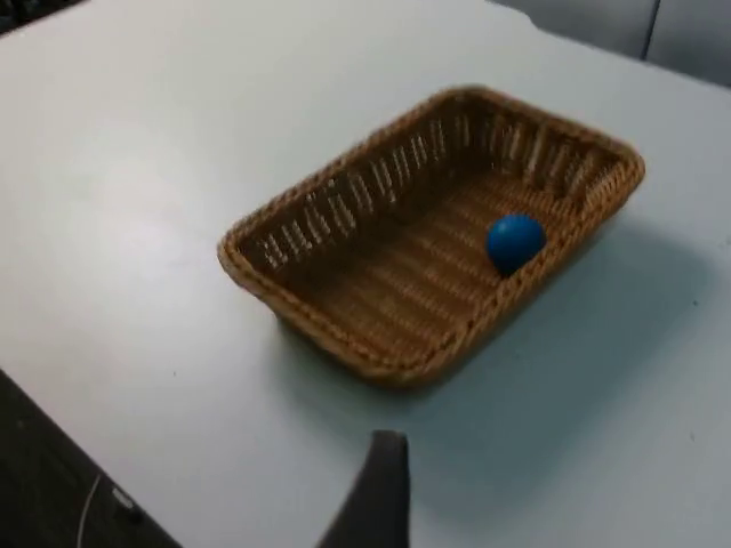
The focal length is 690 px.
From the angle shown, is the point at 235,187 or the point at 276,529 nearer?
the point at 276,529

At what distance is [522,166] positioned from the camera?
615mm

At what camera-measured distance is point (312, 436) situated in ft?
1.500

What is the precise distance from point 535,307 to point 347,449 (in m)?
0.183

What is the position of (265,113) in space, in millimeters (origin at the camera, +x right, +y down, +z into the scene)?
(-103, -189, 731)

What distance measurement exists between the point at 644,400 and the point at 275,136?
0.428m

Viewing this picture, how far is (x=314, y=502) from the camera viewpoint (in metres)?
0.425

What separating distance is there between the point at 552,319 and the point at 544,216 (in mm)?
108

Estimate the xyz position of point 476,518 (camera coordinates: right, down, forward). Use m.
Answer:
(0.066, 0.133, 0.413)

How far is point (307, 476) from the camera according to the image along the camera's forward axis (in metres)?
0.437

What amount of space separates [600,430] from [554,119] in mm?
271

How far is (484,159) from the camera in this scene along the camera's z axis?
637 mm

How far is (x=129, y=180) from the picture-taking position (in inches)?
25.96

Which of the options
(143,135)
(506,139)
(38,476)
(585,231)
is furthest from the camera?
(38,476)

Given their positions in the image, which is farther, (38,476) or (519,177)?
(38,476)

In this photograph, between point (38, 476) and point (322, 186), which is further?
point (38, 476)

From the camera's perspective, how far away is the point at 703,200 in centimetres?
60.0

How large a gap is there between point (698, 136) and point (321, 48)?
1.380 feet

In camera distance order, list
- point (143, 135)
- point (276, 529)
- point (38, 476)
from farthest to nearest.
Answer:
point (38, 476)
point (143, 135)
point (276, 529)

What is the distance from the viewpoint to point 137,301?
0.550 metres

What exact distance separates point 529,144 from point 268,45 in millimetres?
382

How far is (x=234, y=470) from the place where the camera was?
44.3 cm

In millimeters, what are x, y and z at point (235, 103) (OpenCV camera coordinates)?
(-137, -204, 746)
